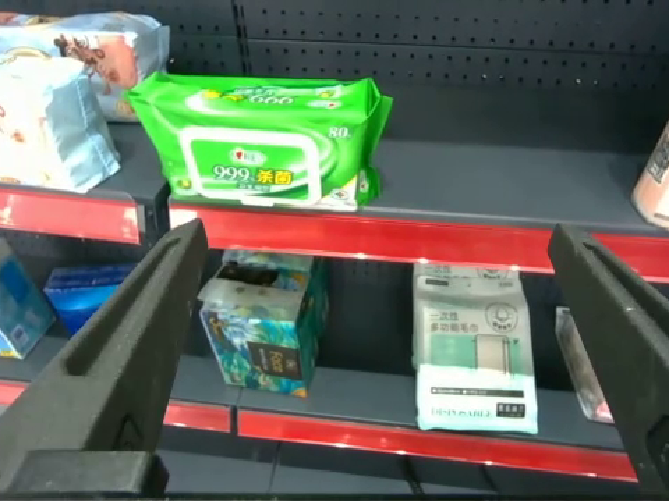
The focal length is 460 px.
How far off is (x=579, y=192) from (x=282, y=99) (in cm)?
29.2

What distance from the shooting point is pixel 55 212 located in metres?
0.442

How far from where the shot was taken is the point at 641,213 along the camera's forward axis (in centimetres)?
40.8

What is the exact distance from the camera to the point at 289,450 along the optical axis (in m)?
0.943

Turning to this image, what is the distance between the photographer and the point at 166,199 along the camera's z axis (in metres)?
0.445

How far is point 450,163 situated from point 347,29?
243mm

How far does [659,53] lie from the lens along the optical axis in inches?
21.74

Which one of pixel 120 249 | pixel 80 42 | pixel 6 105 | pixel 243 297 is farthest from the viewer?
pixel 120 249

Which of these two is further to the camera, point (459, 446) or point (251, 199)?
point (459, 446)

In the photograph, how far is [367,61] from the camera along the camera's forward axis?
1.991ft

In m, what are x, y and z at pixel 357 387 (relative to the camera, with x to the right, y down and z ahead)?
(0.036, 0.213, 0.708)

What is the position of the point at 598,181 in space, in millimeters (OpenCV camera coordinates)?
(263, -68, 450)

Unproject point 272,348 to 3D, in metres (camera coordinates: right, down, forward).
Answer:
(-0.082, 0.132, 0.618)

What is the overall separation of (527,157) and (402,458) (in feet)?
2.207

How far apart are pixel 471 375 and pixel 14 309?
2.311ft

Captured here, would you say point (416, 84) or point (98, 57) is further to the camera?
point (416, 84)

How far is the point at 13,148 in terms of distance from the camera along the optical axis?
16.19 inches

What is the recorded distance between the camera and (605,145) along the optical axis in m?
0.504

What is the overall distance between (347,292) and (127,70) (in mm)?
504

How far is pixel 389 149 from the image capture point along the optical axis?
50.0 cm

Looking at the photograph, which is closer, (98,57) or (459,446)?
(98,57)

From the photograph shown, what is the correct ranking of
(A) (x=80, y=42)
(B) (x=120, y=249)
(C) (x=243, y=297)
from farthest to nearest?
1. (B) (x=120, y=249)
2. (C) (x=243, y=297)
3. (A) (x=80, y=42)

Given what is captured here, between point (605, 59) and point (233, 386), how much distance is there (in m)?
0.678
